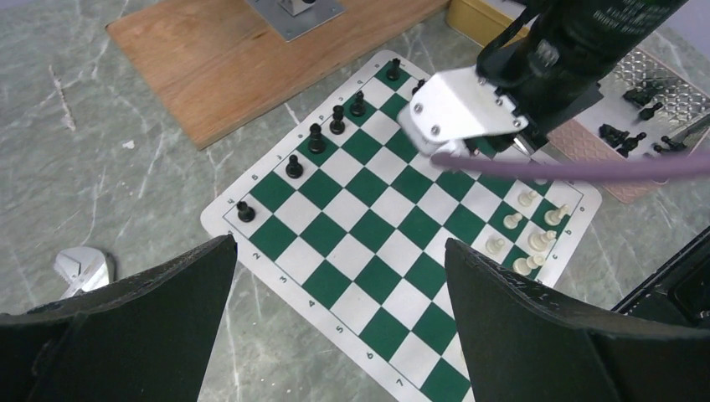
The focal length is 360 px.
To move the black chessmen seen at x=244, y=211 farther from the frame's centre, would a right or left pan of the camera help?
Right
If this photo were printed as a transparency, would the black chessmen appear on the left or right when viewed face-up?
Left
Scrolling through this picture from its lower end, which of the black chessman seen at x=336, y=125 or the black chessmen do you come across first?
The black chessmen
